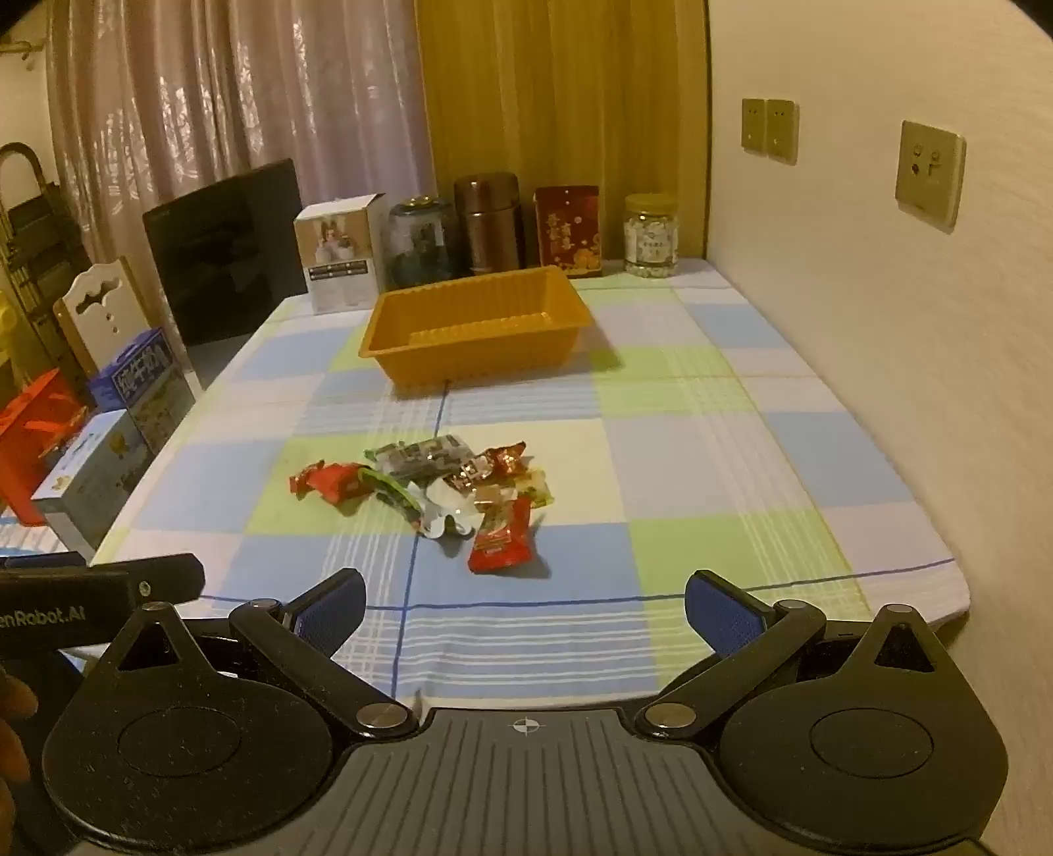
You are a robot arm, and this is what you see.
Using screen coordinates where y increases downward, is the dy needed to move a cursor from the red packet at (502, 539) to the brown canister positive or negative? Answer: Negative
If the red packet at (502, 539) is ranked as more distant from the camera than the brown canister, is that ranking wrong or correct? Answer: Wrong
